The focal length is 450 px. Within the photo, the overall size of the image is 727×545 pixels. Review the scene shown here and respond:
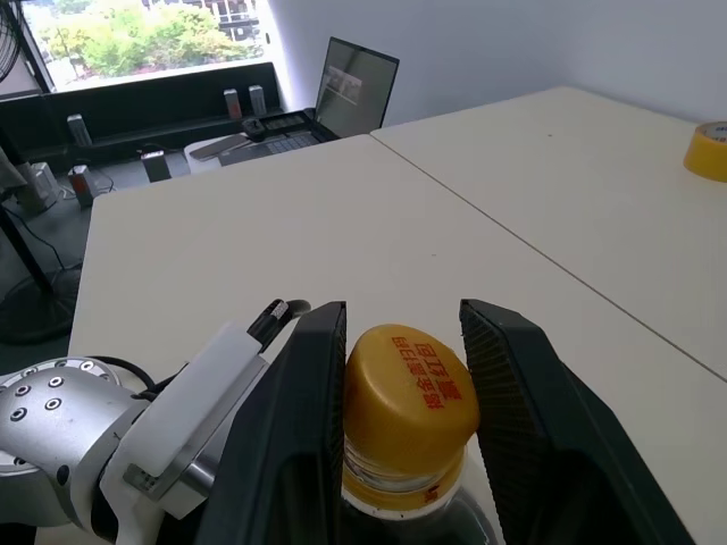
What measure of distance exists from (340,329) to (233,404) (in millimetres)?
66

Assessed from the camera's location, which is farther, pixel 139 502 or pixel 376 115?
pixel 376 115

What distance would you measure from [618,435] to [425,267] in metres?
0.342

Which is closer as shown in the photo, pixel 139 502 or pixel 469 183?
pixel 139 502

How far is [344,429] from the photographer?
86 mm

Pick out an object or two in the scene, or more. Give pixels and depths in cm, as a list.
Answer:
- yellow cap (407, 392): 8.0 cm

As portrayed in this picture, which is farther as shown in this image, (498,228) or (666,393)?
(498,228)

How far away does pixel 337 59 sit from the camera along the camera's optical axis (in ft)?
3.371

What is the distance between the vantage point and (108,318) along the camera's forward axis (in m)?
0.374

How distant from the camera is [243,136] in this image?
106.3 cm

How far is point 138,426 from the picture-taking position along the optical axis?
0.126 m

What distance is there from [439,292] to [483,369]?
292 mm

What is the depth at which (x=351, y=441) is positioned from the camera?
3.37 inches

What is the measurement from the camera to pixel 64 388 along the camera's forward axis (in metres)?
0.193

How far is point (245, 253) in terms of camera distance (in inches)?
17.38

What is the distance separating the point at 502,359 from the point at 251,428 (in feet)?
0.137

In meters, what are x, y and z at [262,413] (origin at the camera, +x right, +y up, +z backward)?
(-0.013, -0.020, -0.064)

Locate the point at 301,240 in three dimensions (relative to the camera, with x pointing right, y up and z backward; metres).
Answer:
(-0.056, 0.034, -0.454)
